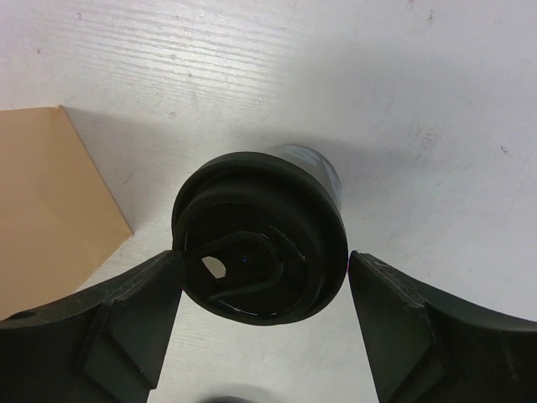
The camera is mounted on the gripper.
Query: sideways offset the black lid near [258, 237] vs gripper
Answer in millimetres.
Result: 1 millimetre left
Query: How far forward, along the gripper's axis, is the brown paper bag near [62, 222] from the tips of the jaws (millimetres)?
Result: around 38 millimetres
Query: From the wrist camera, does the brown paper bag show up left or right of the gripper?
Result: left
